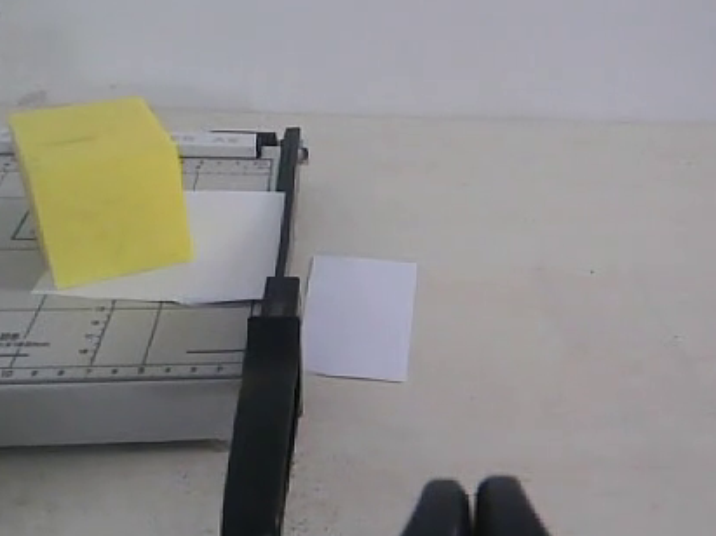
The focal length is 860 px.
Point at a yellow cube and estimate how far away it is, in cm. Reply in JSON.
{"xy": [101, 164], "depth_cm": 37.3}
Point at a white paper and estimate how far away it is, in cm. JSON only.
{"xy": [358, 329], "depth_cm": 44.6}
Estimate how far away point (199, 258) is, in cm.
42.2
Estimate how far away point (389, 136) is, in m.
0.638
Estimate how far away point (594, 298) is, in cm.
48.4
